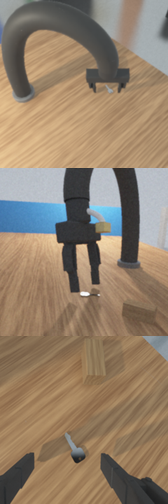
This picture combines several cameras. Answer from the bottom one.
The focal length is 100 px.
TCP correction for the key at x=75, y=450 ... Right 1.1 cm; up 0.8 cm
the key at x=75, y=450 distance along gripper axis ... 1.3 cm
